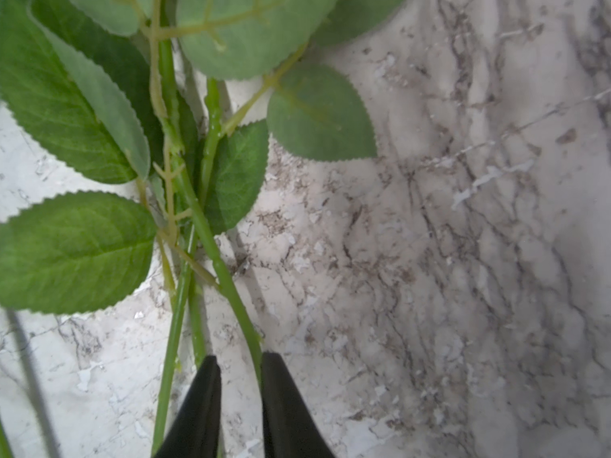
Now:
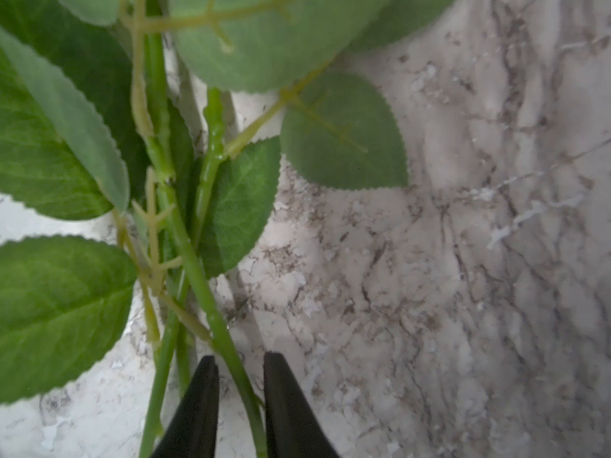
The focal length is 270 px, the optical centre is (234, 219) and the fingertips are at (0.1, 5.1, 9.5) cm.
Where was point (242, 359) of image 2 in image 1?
[245, 305]
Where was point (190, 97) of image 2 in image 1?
[193, 90]
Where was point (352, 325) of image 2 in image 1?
[336, 279]
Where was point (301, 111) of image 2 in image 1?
[282, 96]
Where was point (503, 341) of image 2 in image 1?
[472, 292]
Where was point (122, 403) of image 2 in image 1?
[144, 350]
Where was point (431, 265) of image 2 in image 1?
[402, 225]
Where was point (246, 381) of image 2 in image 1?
[248, 323]
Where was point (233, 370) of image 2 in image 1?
[237, 314]
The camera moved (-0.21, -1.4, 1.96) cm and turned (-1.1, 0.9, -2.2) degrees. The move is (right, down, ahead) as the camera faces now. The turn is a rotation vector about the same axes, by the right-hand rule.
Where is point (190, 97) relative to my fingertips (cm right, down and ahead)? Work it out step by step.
Match in image 1: (193, 90)
Lens distortion: small, but non-square pixels can throw off triangulation
Depth by eye ≈ 8.4 cm
Right of the camera ≈ -1.4 cm
Down from the camera ≈ -3.6 cm
Offset = (right, down, depth) − fingertips = (-1.4, -3.6, 8.4) − (0.1, 5.1, 9.5) = (-1.5, -8.7, -1.1) cm
Would closing now pinch that exact spot? no
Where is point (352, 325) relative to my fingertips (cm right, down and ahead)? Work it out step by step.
Match in image 1: (336, 279)
Lens distortion: small
Corrected for the turn = (336, 279) rotated by (1.1, -0.9, 2.2) degrees = (329, 277)
Shift in y = 277 − 325 = -48 px
Pixels from centre = 277 − 219 = 58 px
Depth = (focal length × move down − pixels from centre × move ahead) ÷ shift = (270 × (-1.4) − 58 × 1.96) ÷ (-48) = (-378 − 113.68) ÷ (-48) = -491.68 ÷ (-48) = 10.2 cm
Right of the camera ≈ 4.4 cm
Down from the camera ≈ 3.7 cm
Offset = (right, down, depth) − fingertips = (4.4, 3.7, 10.2) − (0.1, 5.1, 9.5) = (4.3, -1.4, 0.7) cm
Would closing now pinch that exact spot? maybe
